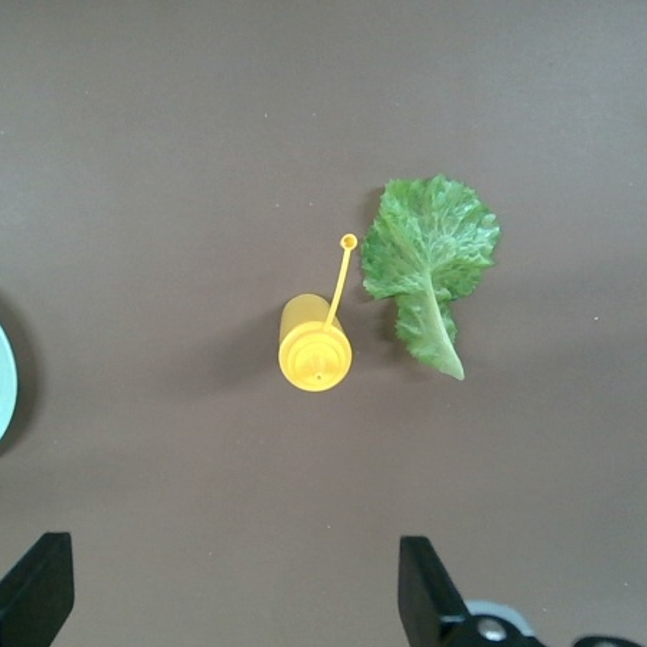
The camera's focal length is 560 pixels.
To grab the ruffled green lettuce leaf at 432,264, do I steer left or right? right
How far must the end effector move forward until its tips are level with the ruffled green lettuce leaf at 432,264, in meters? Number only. 0.314
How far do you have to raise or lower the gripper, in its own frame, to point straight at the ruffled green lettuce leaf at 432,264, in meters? up 0.093
